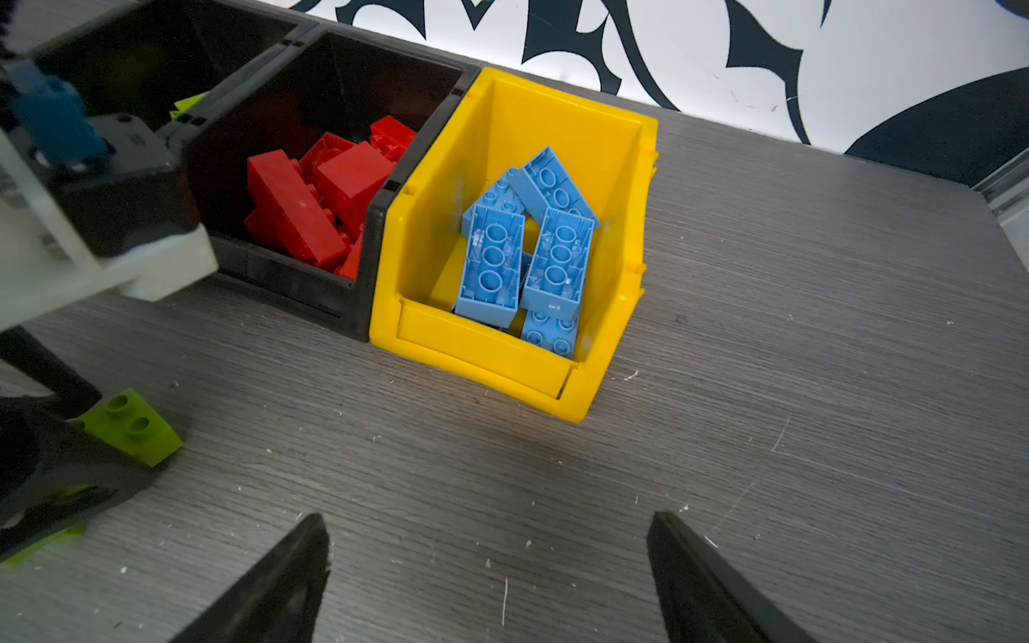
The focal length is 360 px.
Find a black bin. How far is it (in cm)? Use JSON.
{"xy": [348, 76], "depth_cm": 26.9}
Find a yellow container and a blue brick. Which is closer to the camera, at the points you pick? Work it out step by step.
Yellow container: pixel (512, 117), depth ≈ 24.8 cm
Blue brick: pixel (552, 293), depth ≈ 20.0 cm
Compare the depths: 20.0 < 24.8
Answer: blue brick
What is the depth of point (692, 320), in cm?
25.7
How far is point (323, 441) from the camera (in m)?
0.196
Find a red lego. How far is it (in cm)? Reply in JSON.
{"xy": [391, 137], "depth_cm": 27.3}
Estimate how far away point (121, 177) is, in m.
0.113
